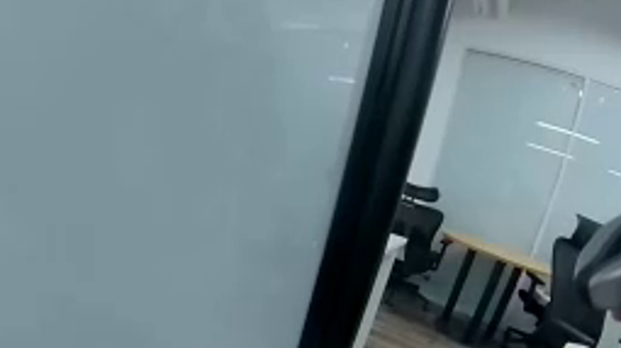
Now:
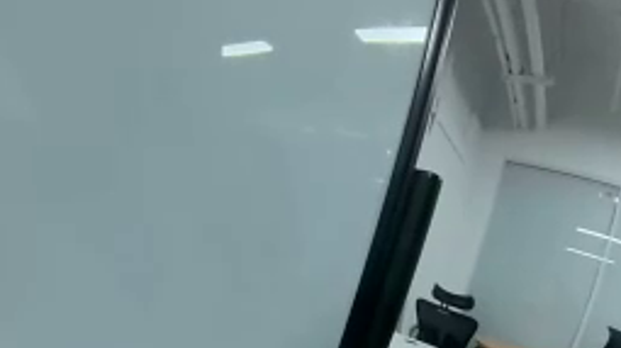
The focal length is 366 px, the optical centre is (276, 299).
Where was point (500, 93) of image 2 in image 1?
out of view
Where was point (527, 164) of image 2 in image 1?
[489, 52]
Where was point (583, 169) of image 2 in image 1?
[547, 59]
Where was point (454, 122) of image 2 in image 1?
hidden
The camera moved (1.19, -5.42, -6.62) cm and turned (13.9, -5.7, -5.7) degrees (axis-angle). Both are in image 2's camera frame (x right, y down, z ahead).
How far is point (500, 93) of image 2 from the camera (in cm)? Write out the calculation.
Same point in image 1: out of view, so can't triangulate
Estimated depth ≈ 286.4 cm
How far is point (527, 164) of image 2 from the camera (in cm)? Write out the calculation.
Same point in image 1: (489, 52)
Lens distortion: too large to triangulate
Estimated depth ≈ 283.8 cm
